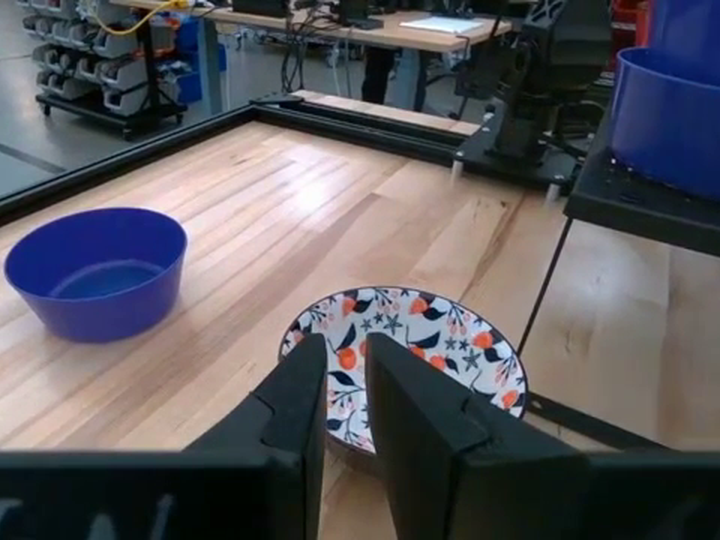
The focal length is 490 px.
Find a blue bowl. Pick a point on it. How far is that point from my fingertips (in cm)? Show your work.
Where the fingertips would meet: pixel (349, 360), depth ≈ 11.0 cm
Blue bowl: pixel (92, 269), depth ≈ 38.4 cm
Ahead = object depth - fingertip depth = 38.4 - 11.0 = 27.4 cm
Right of the fingertips ≈ -17.8 cm
Down from the fingertips ≈ -2.4 cm
Total distance = √(ahead² + right² + down²) = √(27.4² + (-17.8)² + (-2.4)²) = 32.8 cm
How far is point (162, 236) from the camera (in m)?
0.376
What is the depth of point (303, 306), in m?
0.362
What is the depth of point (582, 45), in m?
0.455
